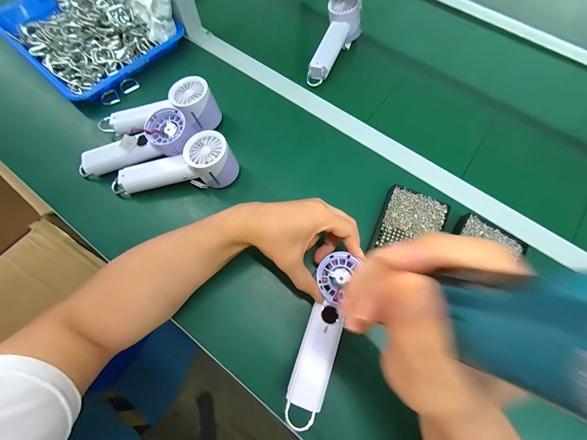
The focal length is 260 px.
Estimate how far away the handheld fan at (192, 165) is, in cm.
38.1
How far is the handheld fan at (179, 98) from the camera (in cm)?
42.9
